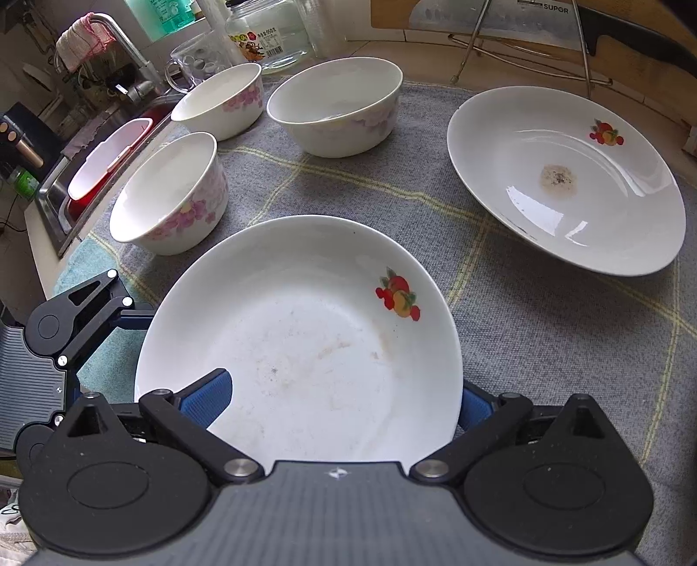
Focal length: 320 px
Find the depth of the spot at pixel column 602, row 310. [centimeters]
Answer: Its depth is about 14.0 cm.
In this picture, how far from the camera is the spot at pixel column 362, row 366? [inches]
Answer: 6.4 in from the camera.
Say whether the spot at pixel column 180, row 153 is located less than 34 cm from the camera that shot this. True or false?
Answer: true
